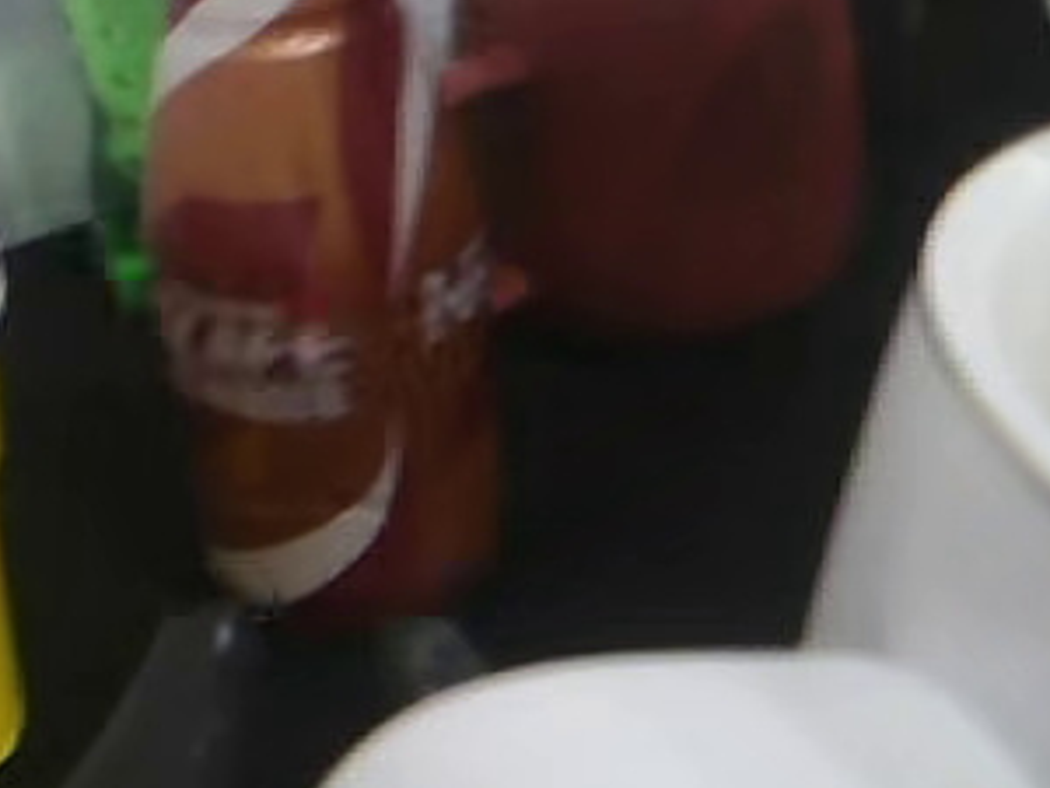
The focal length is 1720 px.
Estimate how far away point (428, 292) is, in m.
0.27
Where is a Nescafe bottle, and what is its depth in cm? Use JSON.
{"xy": [316, 222], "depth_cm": 25.9}
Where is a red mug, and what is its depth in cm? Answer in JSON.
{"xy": [649, 75], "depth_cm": 33.6}
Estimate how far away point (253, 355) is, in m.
0.27
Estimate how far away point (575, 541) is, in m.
0.30
